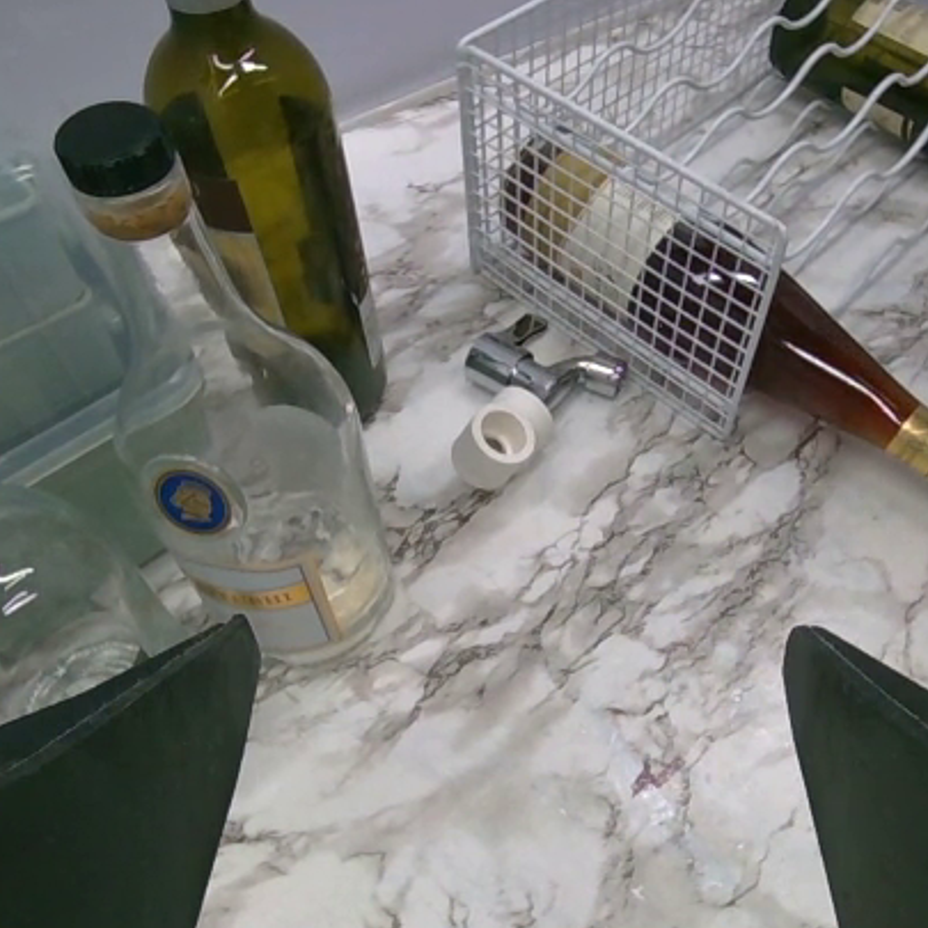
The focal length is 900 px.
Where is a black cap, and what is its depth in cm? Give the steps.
Location: (111, 150)
Edge pixels: (68, 173), (162, 126)
Apparent size = √((162 - 68)² + (173 - 126)²) = 105 px
Physical size ≈ 2.7 cm
Distance = focal length × physical size / apparent size = 900 × 2.7 / 105 = 23.1 cm
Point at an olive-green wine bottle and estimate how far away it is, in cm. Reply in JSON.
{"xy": [234, 85], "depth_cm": 34.0}
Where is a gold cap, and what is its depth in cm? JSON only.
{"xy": [926, 443], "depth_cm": 45.0}
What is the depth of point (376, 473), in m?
0.489
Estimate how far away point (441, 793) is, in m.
0.397
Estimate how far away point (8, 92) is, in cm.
51.7
